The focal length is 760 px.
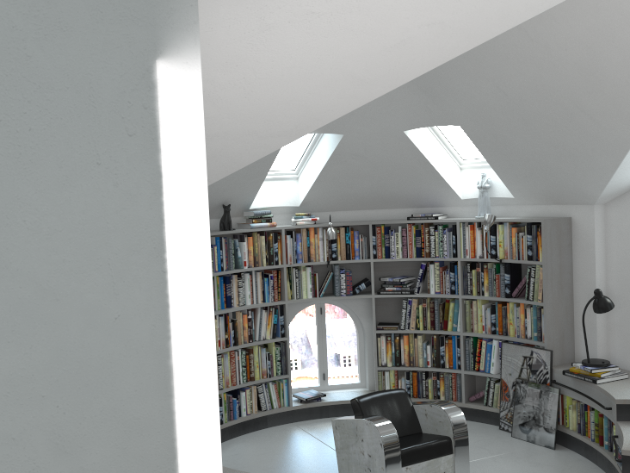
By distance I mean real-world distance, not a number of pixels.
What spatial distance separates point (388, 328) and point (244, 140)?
4380 millimetres

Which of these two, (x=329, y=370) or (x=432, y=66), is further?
(x=329, y=370)

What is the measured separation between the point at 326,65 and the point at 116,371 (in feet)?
5.87

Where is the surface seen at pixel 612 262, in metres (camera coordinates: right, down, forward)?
(2.67, 0.23, 6.99)

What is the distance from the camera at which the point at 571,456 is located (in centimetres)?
677

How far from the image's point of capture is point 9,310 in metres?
2.37

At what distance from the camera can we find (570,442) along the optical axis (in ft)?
22.7

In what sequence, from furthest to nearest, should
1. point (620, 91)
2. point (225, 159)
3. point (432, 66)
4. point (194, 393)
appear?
point (620, 91), point (225, 159), point (432, 66), point (194, 393)

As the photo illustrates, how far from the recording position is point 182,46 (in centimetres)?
259

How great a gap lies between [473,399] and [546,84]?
3671mm

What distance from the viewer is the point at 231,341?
24.8ft

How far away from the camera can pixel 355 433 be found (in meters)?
6.00

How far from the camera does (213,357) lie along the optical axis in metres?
2.68

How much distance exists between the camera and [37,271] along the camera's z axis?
7.90 feet

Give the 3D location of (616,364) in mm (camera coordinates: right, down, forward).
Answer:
(2721, 1151, 7025)

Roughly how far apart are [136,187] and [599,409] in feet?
16.9

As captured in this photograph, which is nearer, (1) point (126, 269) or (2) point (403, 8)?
(1) point (126, 269)

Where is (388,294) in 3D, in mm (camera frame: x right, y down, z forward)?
(770, 606, 8058)

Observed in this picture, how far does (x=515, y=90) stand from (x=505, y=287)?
2.43 m

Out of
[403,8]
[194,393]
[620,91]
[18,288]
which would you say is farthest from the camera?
[620,91]

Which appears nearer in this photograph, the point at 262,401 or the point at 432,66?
the point at 432,66

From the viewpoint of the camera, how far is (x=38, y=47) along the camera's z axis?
2.38 meters

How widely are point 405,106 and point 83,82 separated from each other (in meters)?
4.60
